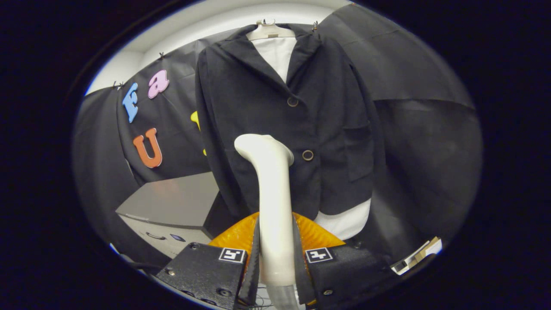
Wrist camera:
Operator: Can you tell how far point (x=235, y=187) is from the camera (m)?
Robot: It's 0.323 meters away.
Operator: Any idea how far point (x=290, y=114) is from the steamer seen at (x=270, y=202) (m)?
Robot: It's about 0.208 meters.
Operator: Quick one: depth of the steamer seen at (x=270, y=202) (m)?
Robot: Its depth is about 0.120 meters.
